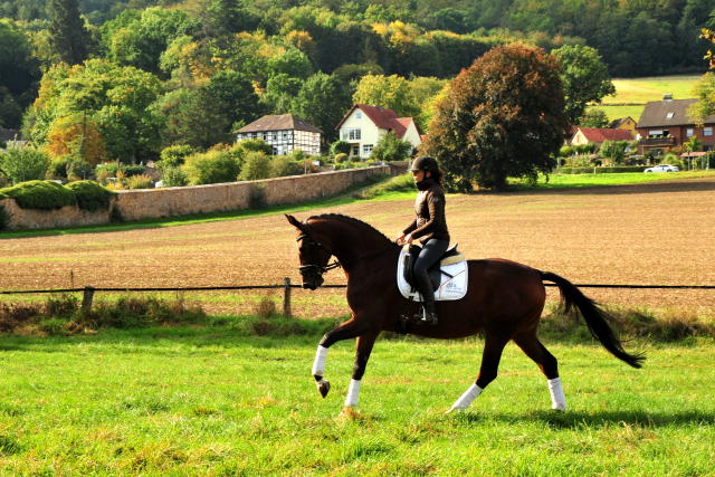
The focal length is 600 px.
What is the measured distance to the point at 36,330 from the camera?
14.2 metres

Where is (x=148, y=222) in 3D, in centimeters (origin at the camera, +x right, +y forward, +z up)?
(-1674, 4781, 125)

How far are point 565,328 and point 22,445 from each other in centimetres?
1144

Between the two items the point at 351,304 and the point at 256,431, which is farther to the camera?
the point at 351,304

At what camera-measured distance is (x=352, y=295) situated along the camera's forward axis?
767 cm

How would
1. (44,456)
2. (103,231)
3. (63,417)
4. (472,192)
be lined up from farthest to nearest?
(472,192) > (103,231) > (63,417) > (44,456)

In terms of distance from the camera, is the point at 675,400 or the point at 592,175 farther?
the point at 592,175

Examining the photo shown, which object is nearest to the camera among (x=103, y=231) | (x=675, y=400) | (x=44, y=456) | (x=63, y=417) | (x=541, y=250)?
(x=44, y=456)

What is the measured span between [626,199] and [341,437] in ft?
165

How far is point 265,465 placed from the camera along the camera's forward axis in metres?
5.16

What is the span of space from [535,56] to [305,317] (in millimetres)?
51749

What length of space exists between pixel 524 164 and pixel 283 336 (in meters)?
48.2

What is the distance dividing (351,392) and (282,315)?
8030 mm

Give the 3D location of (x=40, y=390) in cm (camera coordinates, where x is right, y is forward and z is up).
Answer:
(-450, 850, -216)

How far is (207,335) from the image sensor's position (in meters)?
14.1

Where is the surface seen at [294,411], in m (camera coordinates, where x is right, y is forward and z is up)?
(-0.75, 7.12, -2.06)

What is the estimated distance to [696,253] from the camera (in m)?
25.2

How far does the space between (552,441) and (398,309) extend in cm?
250

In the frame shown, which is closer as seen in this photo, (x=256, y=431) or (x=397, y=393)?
(x=256, y=431)

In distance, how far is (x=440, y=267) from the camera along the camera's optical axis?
25.0 ft

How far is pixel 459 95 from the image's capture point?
60125mm

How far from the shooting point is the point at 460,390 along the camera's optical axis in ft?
29.5

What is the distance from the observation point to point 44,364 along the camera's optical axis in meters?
11.0
